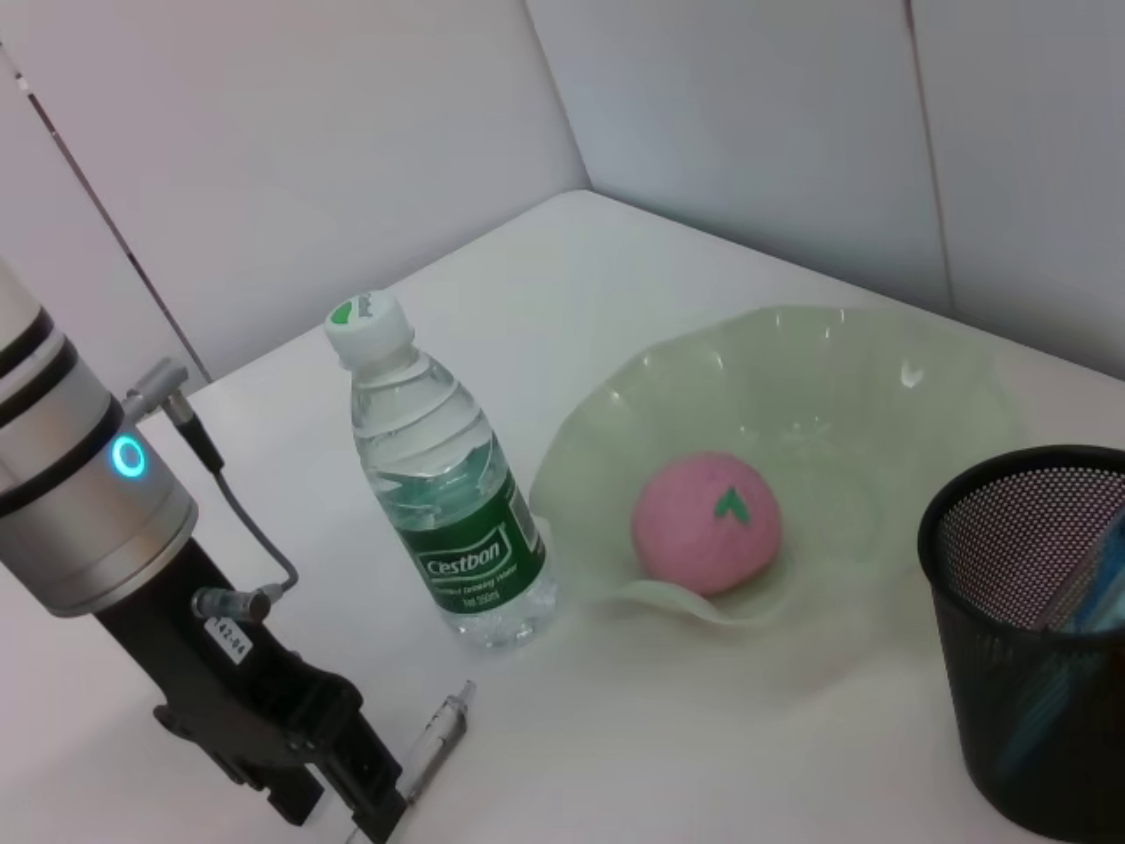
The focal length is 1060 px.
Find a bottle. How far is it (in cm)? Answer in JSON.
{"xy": [431, 458], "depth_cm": 44.8}
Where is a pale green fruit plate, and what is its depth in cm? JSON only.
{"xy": [856, 408], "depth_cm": 53.6}
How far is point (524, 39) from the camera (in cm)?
89.2
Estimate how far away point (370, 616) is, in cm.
55.9
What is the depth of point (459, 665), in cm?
50.8
